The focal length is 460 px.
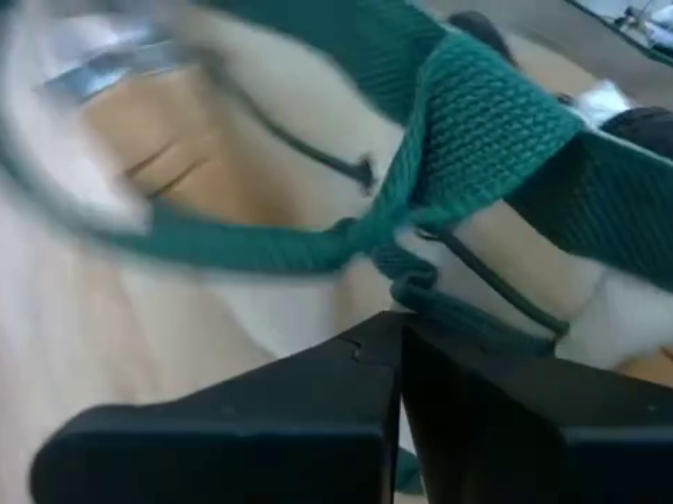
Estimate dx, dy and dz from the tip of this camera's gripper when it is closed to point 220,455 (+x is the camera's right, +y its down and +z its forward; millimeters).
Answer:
(-25, -3, -72)

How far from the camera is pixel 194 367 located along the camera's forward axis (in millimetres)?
188

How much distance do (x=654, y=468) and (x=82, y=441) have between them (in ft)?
0.15

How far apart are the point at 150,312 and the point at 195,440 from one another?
0.17 metres

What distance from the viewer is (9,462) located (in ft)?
0.51

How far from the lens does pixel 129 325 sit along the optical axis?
192 millimetres

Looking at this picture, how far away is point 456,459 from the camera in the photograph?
0.202ft

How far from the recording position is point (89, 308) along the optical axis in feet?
0.63

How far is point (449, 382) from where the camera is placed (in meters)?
0.07

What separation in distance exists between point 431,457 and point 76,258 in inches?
7.39

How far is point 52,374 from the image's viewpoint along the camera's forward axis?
0.17m

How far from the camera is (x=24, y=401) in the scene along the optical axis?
16.8 cm

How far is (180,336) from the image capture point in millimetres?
194

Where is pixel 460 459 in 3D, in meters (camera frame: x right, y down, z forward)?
(0.016, 0.028, 0.060)

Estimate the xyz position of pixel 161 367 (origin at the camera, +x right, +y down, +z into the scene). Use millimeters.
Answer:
(-69, 46, 185)

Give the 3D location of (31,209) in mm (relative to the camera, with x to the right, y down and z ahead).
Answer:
(-140, -20, 216)

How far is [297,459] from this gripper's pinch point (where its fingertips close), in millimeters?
74

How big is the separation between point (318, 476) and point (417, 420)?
0.05 meters

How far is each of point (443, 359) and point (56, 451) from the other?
0.05m
